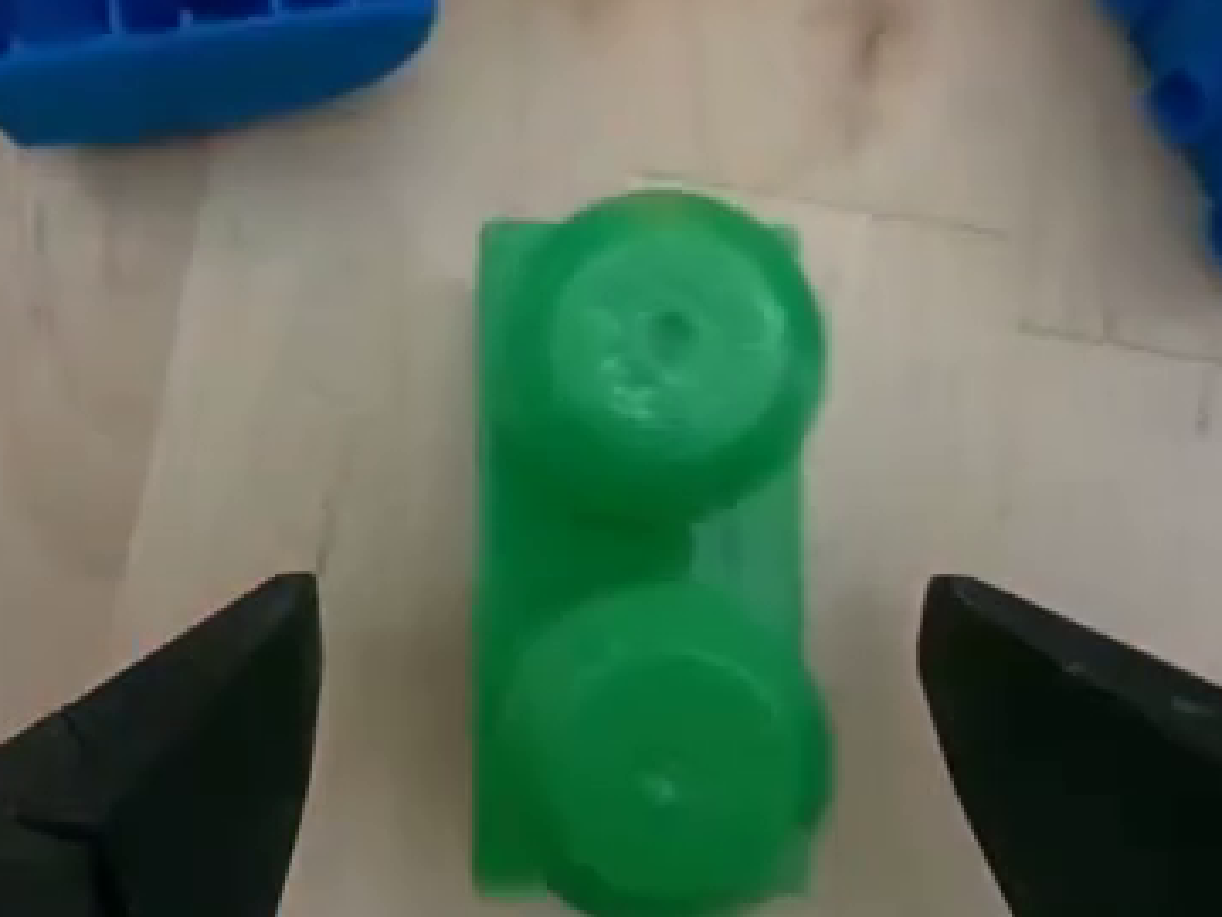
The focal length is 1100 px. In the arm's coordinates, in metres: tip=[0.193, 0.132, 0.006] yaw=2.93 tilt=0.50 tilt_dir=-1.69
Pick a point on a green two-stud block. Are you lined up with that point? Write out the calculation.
Green two-stud block: at (646, 606)
Going straight down, the gripper lands at: (631, 619)
Error right in the image ≈ 0.000 m
Error up in the image ≈ 0.001 m
Image right, in the arm's axes = (cos(yaw), sin(yaw)) = (cos(2.93), sin(2.93)) = (-0.978, 0.210)
Image up, in the arm's axes = (-sin(yaw), cos(yaw)) = (-0.210, -0.978)
Move = error right · image right + error up · image up = 0.000 · (-0.978, 0.210) + 0.001 · (-0.210, -0.978) = (0.000, -0.001) m
Target = tip + move = (0.193, 0.132) + (0.000, -0.001) = (0.193, 0.131) m
Length of the move = √(0.000² + (-0.001)²) = 0.001 m
Lined up (within 0.02 m)? 0.001 < 0.02, so yes
